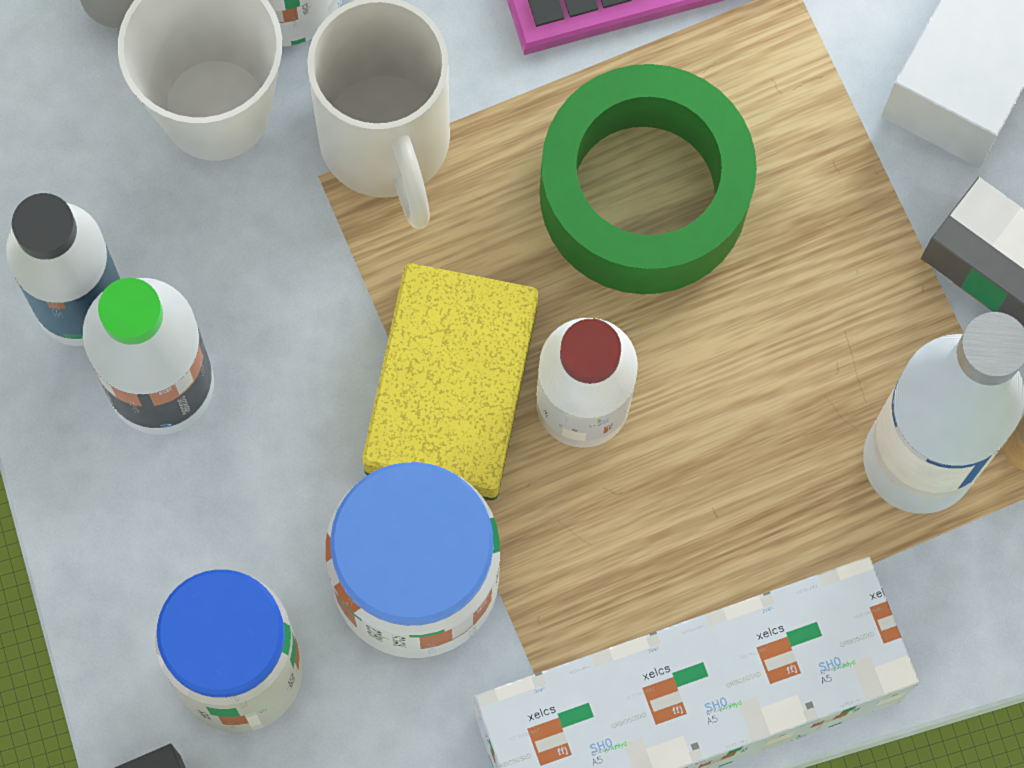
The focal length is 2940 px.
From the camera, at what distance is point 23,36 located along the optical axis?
1.597 meters

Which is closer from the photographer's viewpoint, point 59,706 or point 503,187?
point 503,187

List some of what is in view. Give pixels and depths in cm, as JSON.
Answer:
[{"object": "cup", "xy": [203, 70], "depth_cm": 158.9}]

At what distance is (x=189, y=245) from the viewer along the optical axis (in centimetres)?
156.9

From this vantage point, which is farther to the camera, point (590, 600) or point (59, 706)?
point (59, 706)

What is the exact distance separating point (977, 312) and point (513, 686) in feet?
1.092

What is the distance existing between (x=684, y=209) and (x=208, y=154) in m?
0.256

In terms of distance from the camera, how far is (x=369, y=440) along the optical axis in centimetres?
151.2

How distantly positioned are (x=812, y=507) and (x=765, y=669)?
0.122m

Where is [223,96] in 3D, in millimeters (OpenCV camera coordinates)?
(-156, -155, 1586)

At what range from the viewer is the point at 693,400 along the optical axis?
155.1 centimetres

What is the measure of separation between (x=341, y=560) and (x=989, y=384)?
32.6cm

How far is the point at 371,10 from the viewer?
1.496 metres

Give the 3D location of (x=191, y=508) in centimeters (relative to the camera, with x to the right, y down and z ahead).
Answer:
(-16.7, 6.5, 153.4)

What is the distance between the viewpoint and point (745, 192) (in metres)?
1.529

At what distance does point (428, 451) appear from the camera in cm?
151.1

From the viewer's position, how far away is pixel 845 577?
1.460 m
